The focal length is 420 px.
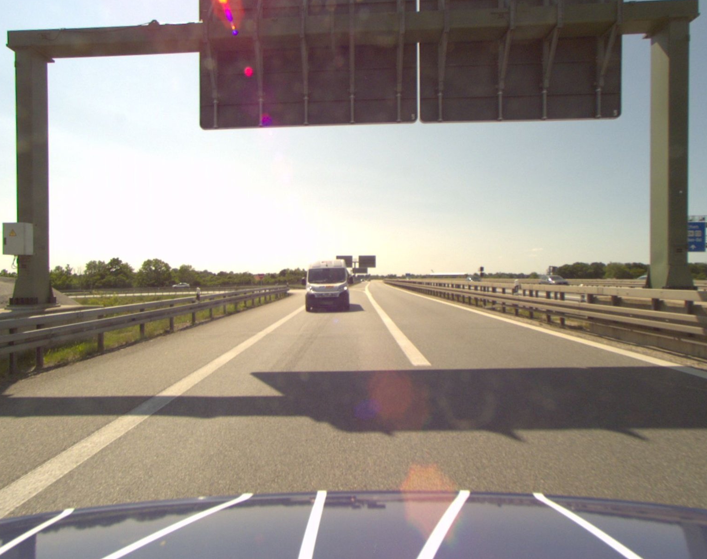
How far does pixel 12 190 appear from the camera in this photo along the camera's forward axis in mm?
9233

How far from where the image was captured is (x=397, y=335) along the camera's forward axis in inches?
460

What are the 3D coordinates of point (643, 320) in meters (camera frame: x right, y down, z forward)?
(5.57, 0.81, 8.68)

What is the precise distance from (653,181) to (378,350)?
7105mm

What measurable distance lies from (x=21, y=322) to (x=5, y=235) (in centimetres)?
214

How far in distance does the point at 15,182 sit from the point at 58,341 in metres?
4.31

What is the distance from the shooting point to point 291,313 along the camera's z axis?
63.4ft

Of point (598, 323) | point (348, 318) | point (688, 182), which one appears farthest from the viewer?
point (348, 318)

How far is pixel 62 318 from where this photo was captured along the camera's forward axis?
32.1ft

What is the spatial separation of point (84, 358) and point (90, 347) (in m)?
1.91

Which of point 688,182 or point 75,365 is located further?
point 688,182

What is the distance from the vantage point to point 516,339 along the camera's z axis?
34.6 ft

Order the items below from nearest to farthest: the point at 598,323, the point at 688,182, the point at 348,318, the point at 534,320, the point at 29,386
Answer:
the point at 29,386 → the point at 688,182 → the point at 598,323 → the point at 534,320 → the point at 348,318

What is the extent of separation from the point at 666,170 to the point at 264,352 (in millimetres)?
9494

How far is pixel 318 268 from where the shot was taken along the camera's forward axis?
795 inches

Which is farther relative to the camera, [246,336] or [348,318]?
[348,318]

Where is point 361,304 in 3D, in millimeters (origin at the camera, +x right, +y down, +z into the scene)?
(301, 1444, 24176)

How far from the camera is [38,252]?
31.4 ft

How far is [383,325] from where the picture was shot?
14.0m

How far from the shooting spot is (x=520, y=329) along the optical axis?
1249cm

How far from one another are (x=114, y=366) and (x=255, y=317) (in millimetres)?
9790

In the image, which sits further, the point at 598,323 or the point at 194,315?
the point at 194,315

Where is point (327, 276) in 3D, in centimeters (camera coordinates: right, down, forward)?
(-154, -17, 2233)
